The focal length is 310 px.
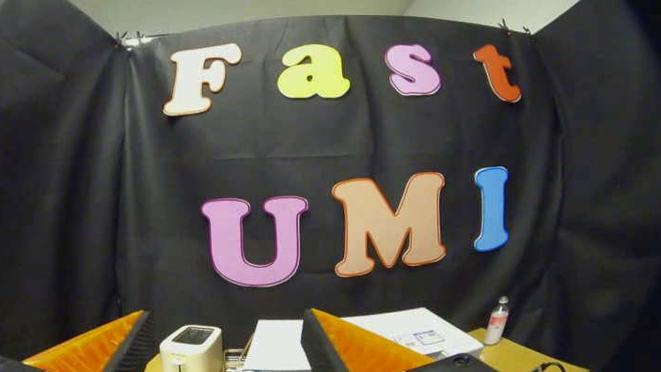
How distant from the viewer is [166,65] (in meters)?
0.87

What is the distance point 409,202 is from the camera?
826mm

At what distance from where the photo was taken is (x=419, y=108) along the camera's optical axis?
89.5 cm

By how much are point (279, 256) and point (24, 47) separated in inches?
36.54

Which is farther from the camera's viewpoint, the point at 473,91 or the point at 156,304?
the point at 473,91

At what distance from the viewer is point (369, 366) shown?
10.2 cm

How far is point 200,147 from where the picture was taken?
80.3 centimetres

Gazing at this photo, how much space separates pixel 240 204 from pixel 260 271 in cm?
21.6

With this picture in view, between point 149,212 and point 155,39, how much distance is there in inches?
31.23

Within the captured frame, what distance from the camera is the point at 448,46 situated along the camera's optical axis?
38.08 inches

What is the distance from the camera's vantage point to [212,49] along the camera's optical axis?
35.17 inches

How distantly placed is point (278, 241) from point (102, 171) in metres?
0.54

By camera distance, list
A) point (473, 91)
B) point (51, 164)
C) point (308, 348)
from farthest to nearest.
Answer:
point (473, 91)
point (51, 164)
point (308, 348)

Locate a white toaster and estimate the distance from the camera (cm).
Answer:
(190,357), 49.6 cm

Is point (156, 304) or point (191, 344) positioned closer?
point (191, 344)

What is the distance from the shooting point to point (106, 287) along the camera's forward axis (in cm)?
59.5

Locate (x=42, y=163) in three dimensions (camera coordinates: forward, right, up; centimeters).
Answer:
(44.3, -63.5, 5.5)

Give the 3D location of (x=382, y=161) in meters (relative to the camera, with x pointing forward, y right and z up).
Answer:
(0.852, 0.151, 0.078)
